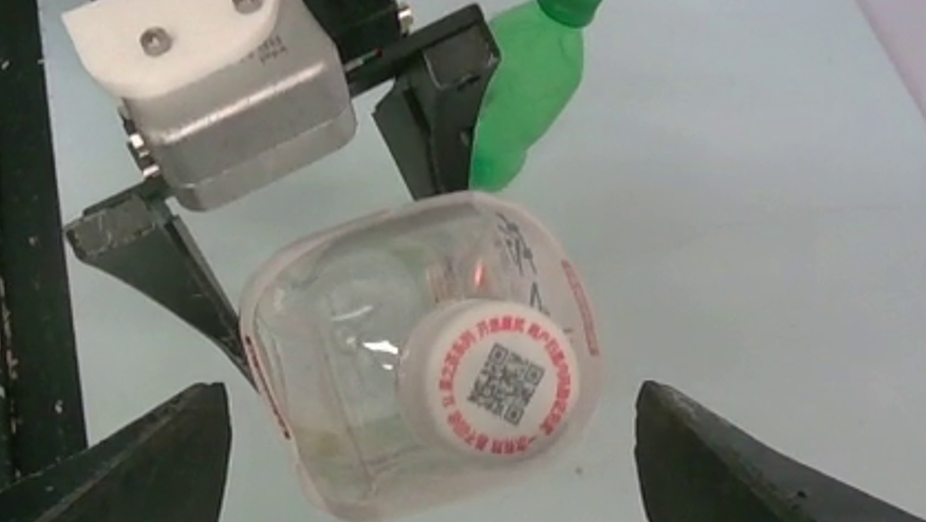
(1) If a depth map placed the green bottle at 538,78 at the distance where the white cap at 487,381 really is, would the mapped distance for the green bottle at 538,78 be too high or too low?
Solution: too low
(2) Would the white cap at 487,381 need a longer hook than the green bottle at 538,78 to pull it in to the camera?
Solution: no
